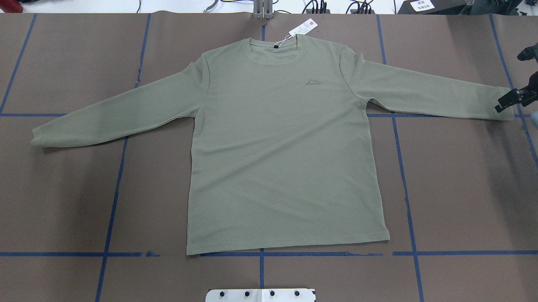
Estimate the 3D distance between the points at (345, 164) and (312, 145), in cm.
11.0
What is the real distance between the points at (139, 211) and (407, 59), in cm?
95.4
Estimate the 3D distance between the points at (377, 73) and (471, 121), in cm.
31.8
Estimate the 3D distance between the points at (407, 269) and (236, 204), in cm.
47.1
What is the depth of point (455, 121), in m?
0.899
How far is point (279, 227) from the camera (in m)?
0.782
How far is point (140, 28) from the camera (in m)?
1.018
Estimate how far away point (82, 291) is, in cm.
72.0
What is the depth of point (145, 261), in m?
0.748
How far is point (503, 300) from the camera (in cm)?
73.2
